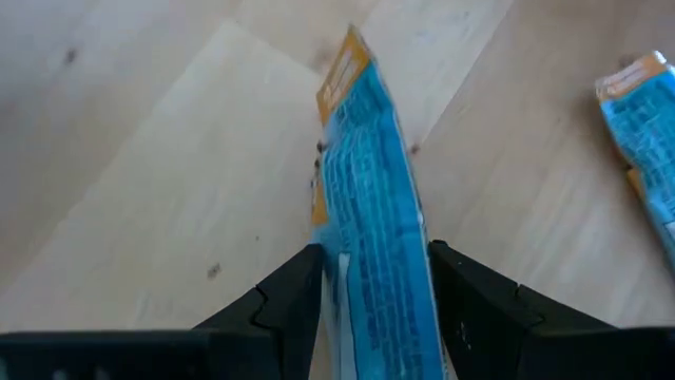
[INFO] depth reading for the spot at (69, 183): 13 centimetres
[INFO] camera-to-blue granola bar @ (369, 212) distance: 9 centimetres
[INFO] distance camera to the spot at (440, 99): 14 centimetres
